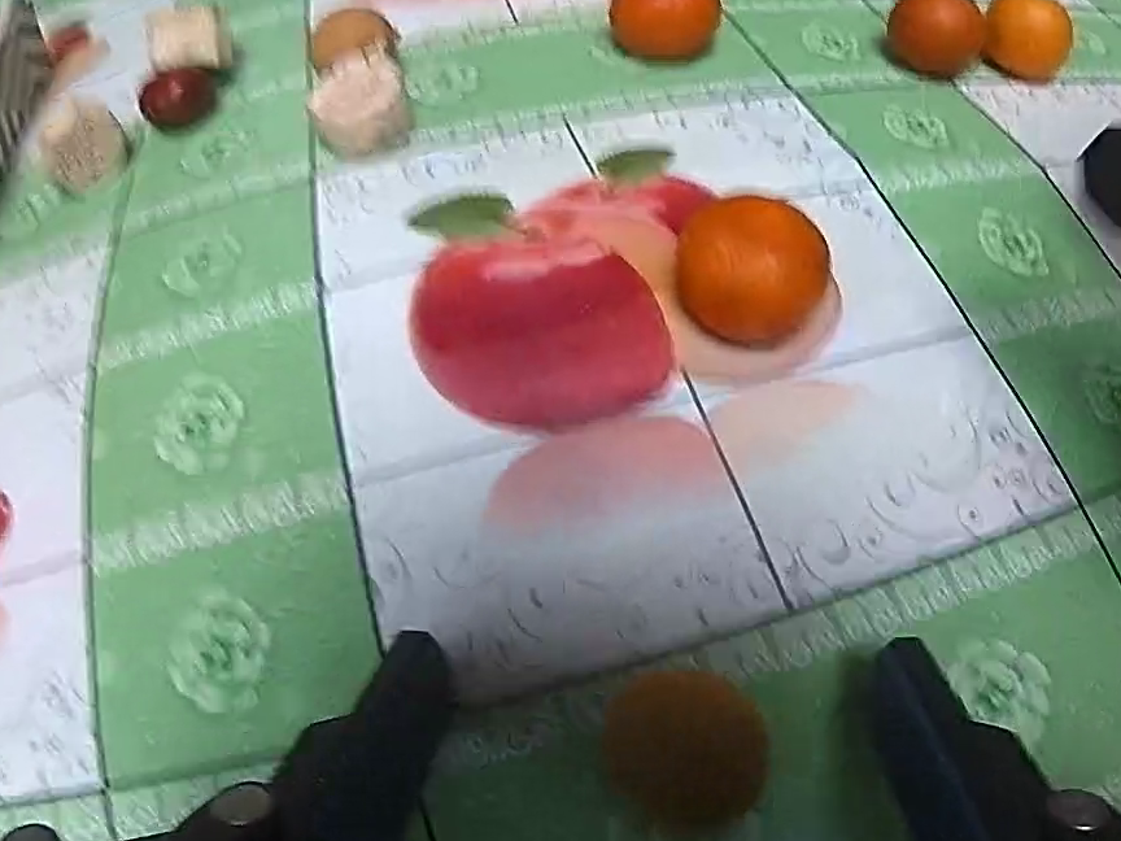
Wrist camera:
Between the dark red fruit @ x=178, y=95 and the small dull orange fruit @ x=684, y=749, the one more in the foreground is the small dull orange fruit.
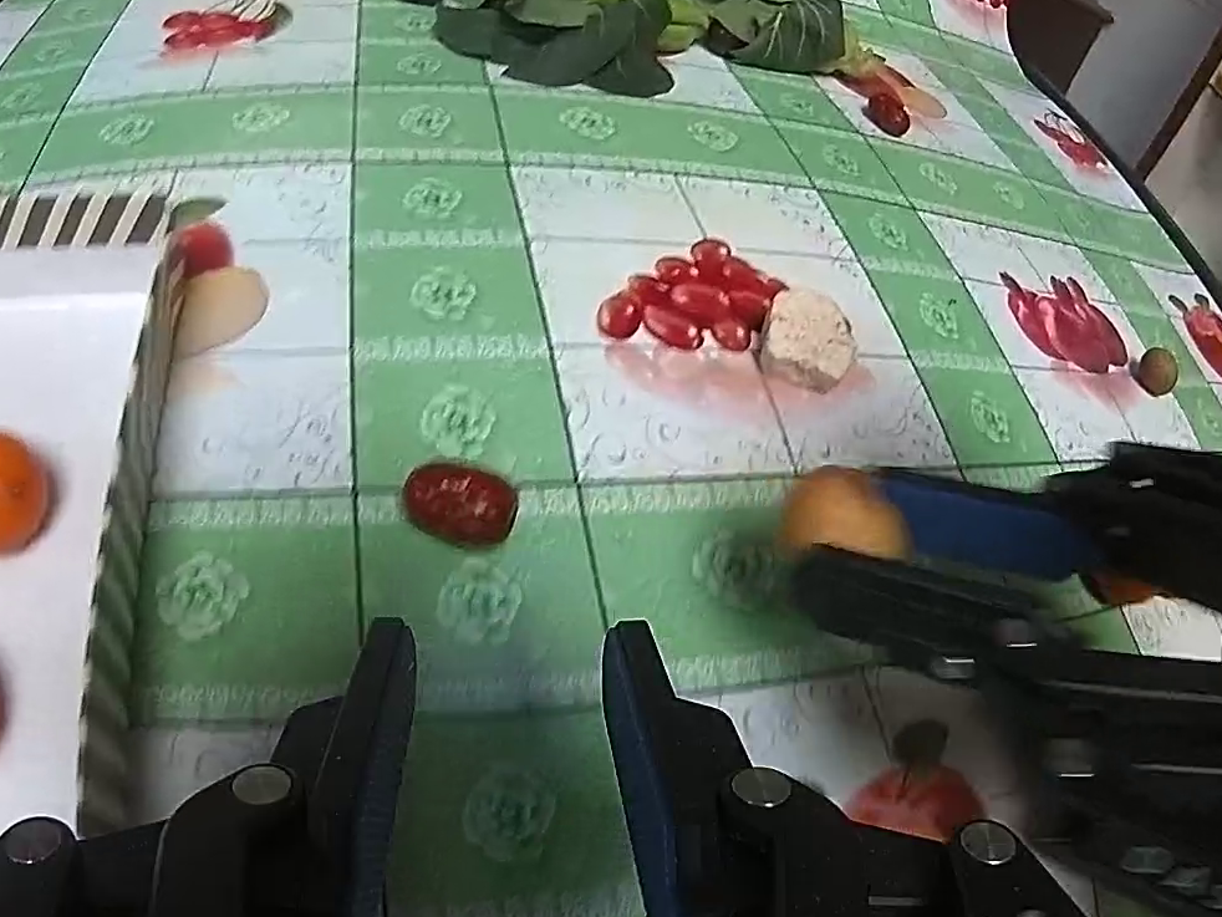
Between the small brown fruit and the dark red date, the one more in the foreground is the dark red date.
